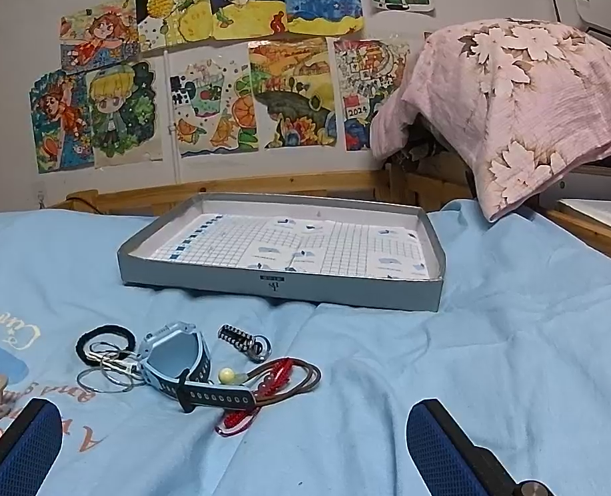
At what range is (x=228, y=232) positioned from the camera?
54.9cm

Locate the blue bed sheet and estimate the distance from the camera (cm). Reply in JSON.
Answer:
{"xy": [544, 392], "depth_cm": 20.2}

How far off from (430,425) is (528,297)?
27.5 cm

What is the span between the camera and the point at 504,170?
1.672ft

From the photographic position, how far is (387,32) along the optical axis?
48.31 inches

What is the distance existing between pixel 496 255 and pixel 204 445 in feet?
1.196

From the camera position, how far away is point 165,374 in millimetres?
283

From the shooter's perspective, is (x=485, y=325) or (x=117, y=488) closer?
(x=117, y=488)

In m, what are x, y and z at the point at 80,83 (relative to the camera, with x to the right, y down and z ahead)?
(-0.760, -0.606, 1.206)

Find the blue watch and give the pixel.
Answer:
(181, 363)

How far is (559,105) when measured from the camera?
0.520 m

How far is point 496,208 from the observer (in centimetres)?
49.2

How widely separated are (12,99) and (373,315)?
1.556 metres

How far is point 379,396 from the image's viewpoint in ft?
0.785

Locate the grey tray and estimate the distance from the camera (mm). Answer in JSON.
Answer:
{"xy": [281, 285], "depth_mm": 392}

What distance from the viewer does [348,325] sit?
1.105 feet

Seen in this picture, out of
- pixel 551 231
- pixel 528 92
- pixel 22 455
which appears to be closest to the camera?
pixel 22 455

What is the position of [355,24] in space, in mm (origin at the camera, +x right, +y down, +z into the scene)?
(194, -739, 1217)

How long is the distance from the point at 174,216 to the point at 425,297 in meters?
0.372

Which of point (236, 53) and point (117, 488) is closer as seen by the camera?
point (117, 488)

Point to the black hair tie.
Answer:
(102,341)
